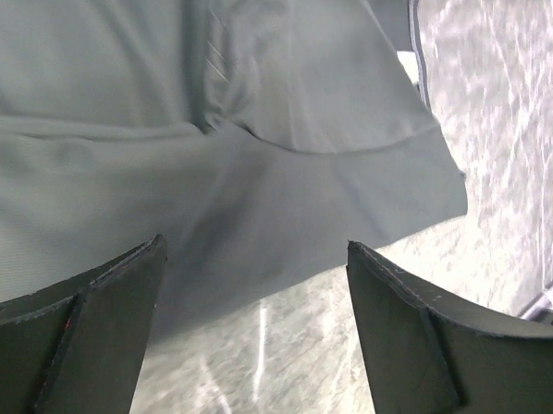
Straight-line distance, the surface at column 207, row 229 to the surface at column 476, row 119?
A. 82.7 centimeters
B. 143.9 centimeters
C. 47.5 centimeters
D. 27.3 centimeters
D
What's the distance to the surface at column 207, row 229 from the camera position?
A. 19.9 centimeters
B. 34.4 centimeters
A
Tell me the distance between the camera and the surface at column 139, row 207.
A. 17.9 centimeters
B. 9.3 centimeters
A
Find the distance between the surface at column 307, row 129 and the camera.
A. 10.7 centimeters
B. 23.2 centimeters
C. 34.2 centimeters
D. 15.7 centimeters
B
Taking 16 centimeters as the threshold, is the surface at column 499, row 123 beyond it from the camera?
A. No
B. Yes
B
Figure out whether the surface at column 476, row 119 or the surface at column 36, row 379 is nearer the camera.
A. the surface at column 476, row 119
B. the surface at column 36, row 379
B
